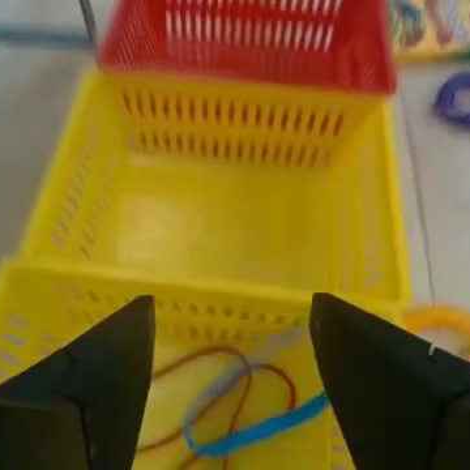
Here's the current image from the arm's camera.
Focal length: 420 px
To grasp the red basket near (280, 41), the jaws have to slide right.
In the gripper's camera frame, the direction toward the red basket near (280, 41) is up.
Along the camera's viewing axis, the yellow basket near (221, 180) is 9.9in out.
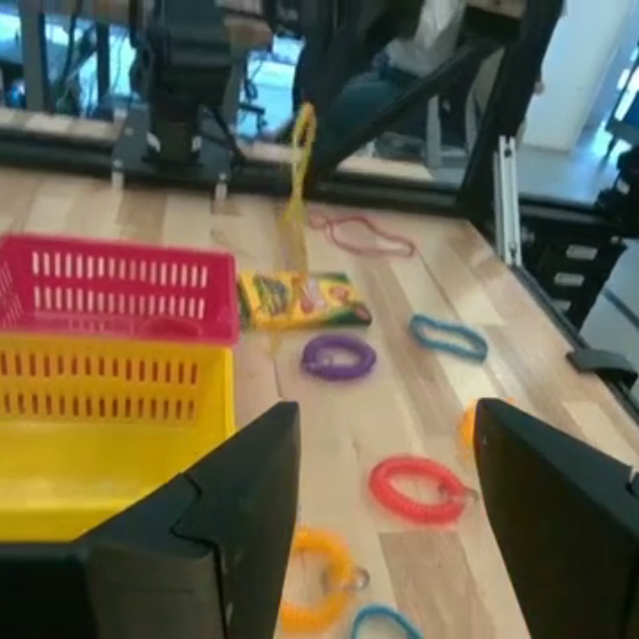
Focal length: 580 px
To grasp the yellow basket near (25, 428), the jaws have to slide left.
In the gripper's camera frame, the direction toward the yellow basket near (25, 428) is down.
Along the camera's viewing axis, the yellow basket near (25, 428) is 12.5in out.
